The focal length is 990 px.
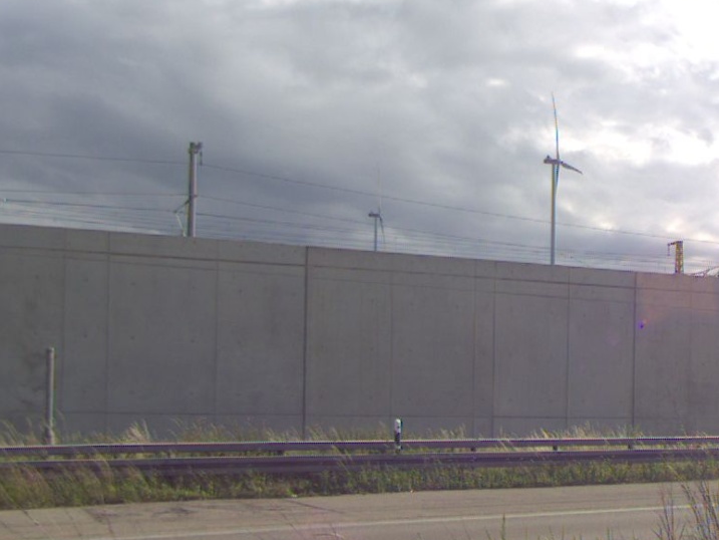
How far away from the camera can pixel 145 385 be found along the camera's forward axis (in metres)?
23.9

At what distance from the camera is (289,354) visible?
82.5 feet

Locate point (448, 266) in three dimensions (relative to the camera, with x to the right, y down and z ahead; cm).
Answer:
(242, -9, 2685)

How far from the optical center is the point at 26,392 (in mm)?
23107

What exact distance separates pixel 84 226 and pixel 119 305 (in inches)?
72.0

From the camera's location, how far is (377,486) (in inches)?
727

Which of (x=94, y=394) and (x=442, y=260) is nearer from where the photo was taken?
(x=94, y=394)

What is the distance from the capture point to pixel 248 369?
24768mm

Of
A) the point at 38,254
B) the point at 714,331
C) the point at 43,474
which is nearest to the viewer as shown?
the point at 43,474

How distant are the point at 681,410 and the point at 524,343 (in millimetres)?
5890

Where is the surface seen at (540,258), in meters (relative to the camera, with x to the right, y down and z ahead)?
(5.11, -0.35, 27.89)

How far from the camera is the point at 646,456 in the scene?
21.7 m

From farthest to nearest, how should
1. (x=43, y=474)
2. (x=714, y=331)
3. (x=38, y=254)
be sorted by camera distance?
1. (x=714, y=331)
2. (x=38, y=254)
3. (x=43, y=474)

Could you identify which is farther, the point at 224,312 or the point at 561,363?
the point at 561,363

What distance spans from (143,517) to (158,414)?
10.7 m

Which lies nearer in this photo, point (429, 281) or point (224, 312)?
point (224, 312)

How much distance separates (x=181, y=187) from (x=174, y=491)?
29.4m

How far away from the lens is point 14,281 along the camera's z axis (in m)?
23.3

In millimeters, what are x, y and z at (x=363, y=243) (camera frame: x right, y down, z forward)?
(161, -651, 26069)

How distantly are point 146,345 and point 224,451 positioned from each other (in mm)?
6312

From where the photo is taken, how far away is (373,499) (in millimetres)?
15627

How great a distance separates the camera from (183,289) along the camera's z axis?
80.3 feet

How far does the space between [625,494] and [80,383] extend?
13092 mm
